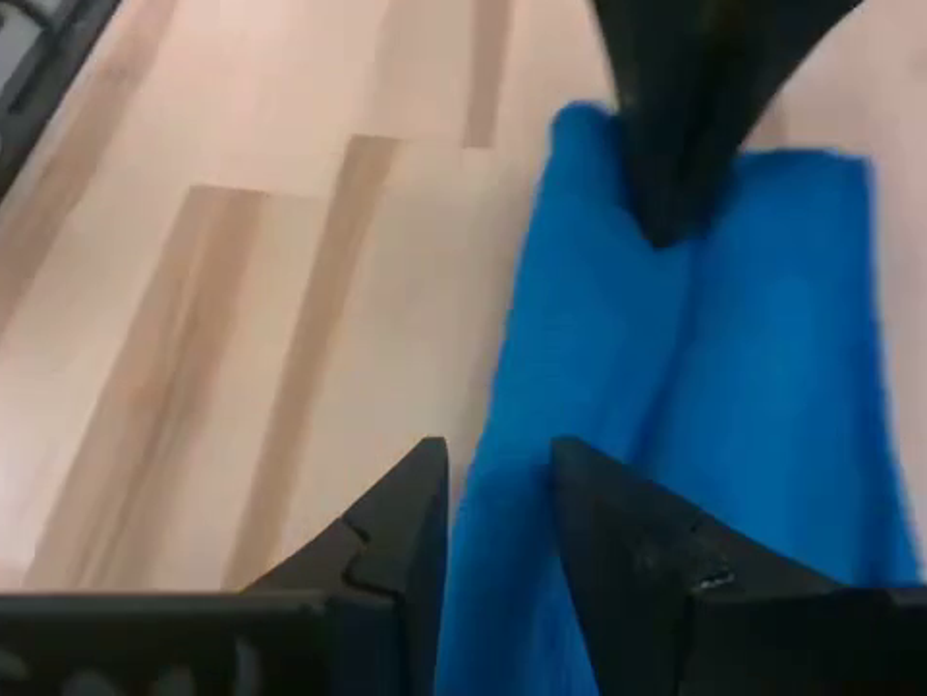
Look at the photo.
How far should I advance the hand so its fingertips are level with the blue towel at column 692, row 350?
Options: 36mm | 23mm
36mm

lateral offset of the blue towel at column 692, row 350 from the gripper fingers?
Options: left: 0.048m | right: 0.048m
right: 0.048m

